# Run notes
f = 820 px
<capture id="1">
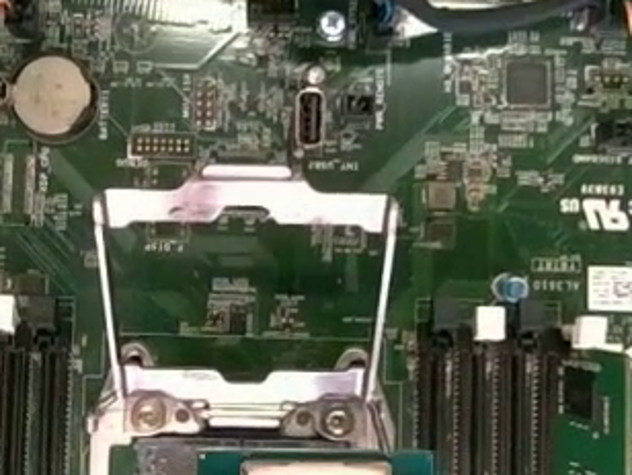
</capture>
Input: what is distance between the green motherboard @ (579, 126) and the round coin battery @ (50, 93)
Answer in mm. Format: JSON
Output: {"value_mm": 136}
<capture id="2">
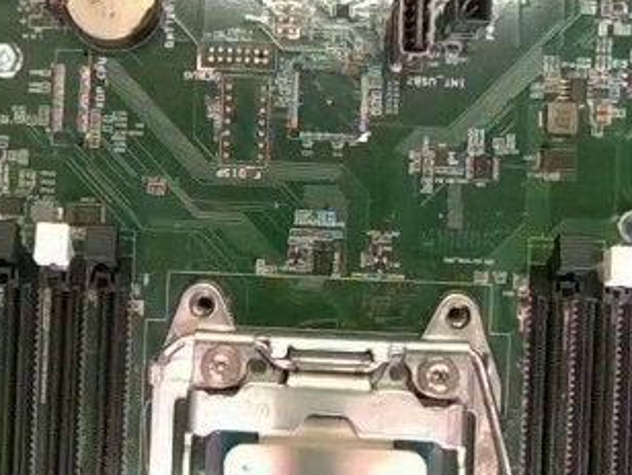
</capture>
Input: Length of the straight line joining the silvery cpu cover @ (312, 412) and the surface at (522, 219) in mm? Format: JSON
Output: {"value_mm": 62}
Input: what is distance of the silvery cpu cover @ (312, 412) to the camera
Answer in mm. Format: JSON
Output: {"value_mm": 173}
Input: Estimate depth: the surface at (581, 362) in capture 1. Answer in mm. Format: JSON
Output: {"value_mm": 196}
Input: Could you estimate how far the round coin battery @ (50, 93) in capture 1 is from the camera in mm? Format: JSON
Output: {"value_mm": 199}
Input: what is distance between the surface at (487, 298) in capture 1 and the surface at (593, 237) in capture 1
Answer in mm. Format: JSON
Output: {"value_mm": 33}
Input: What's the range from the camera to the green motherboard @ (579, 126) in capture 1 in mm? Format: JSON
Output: {"value_mm": 216}
